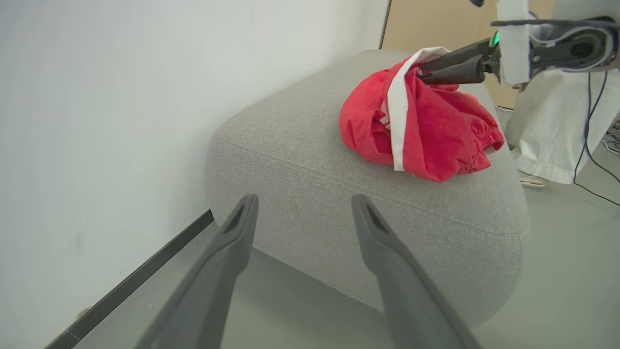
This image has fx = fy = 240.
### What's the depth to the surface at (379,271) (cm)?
around 7.7 cm

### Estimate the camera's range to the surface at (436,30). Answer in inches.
around 45.7 in

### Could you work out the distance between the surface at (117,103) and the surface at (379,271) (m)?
around 0.437 m

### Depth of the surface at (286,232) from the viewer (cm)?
around 37.8 cm

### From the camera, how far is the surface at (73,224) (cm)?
around 35.1 cm

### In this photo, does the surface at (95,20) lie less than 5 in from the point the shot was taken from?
no

